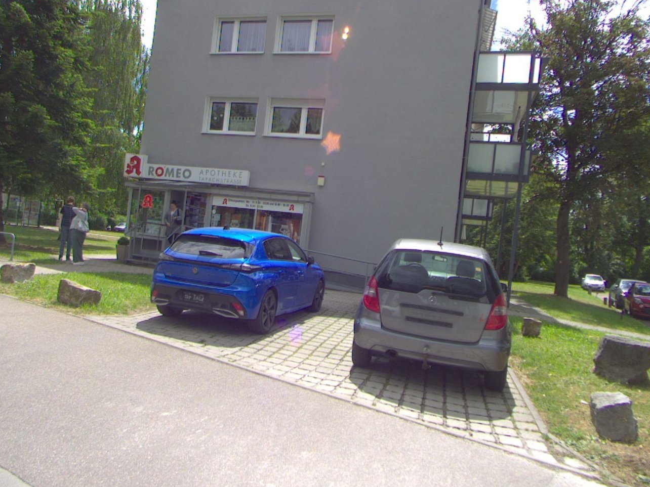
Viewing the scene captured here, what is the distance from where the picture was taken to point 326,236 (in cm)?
1642

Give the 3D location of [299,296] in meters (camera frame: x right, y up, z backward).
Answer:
(-0.45, -0.87, -8.46)

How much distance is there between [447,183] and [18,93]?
15078 mm

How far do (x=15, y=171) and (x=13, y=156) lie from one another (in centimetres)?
49

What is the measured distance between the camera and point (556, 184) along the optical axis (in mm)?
23659

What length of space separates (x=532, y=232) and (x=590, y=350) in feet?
110

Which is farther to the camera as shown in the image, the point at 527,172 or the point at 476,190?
the point at 476,190

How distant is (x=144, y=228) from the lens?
1597cm

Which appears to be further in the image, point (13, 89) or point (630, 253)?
point (630, 253)

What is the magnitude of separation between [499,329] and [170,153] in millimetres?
15037

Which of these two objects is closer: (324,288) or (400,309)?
(400,309)

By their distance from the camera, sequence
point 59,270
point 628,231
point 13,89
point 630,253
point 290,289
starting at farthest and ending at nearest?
point 630,253 → point 628,231 → point 13,89 → point 59,270 → point 290,289

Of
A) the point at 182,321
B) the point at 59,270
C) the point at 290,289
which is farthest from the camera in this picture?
the point at 59,270

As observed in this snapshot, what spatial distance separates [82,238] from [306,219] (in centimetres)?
670

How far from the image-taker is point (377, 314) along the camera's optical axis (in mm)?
5702

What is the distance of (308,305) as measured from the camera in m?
9.17

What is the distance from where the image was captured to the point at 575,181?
22.7 m

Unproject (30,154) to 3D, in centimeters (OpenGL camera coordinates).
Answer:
(-968, 282, -1585)

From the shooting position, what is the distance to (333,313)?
9.92 metres

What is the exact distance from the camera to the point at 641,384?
6.78 meters

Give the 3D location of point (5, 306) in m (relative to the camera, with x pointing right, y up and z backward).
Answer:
(-4.49, -0.86, -6.73)

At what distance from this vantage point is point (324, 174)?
16.5m

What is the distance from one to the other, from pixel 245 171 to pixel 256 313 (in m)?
10.7
